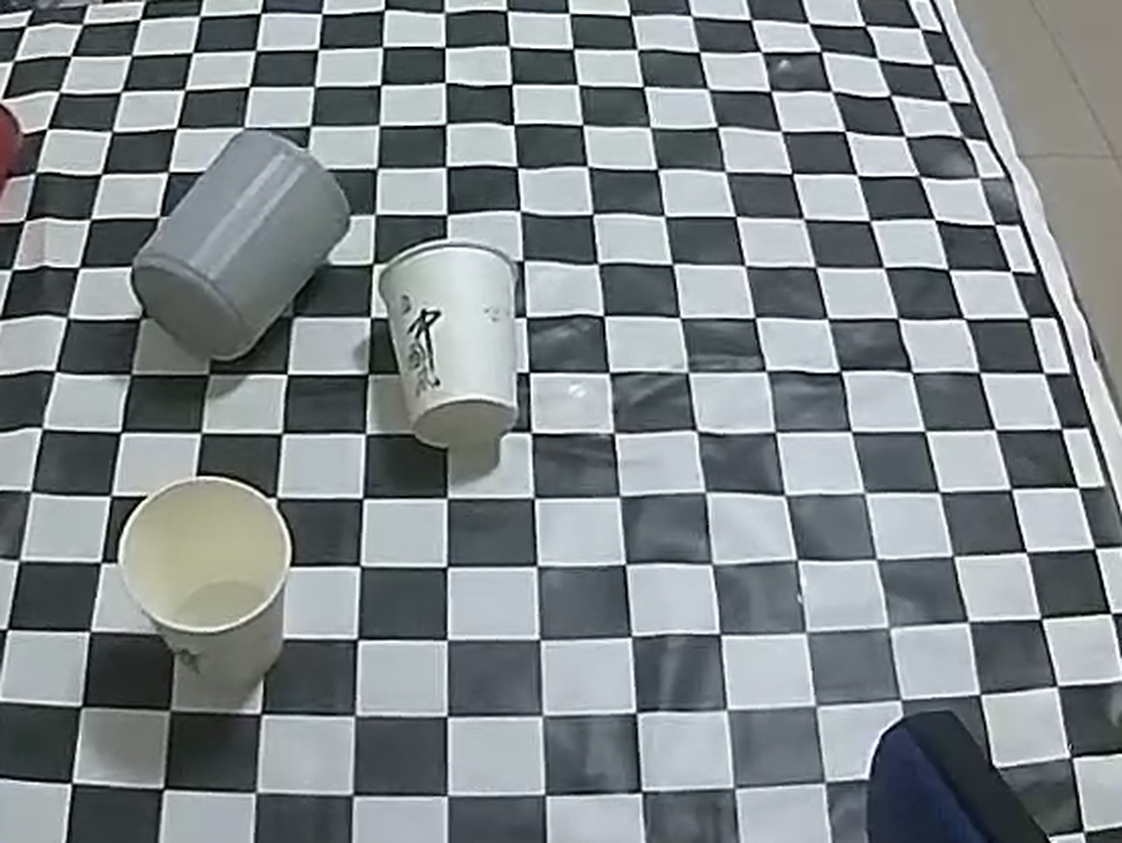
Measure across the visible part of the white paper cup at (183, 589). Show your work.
Actual span ≈ 7.1 cm
Edges: (120, 583), (284, 599)
Apparent span = √((284 - 120)² + (599 - 583)²) = 165 px
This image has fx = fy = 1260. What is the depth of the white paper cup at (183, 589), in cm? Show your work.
Depth = focal length · actual span / apparent span = 1260 · 7.1 / 165 = 54.2 cm
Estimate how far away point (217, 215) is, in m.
0.645
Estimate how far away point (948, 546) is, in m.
0.612
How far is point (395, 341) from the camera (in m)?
0.646
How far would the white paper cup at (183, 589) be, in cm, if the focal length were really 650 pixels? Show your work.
Depth = focal length · actual span / apparent span = 650 · 7.1 / 165 = 28.0 cm
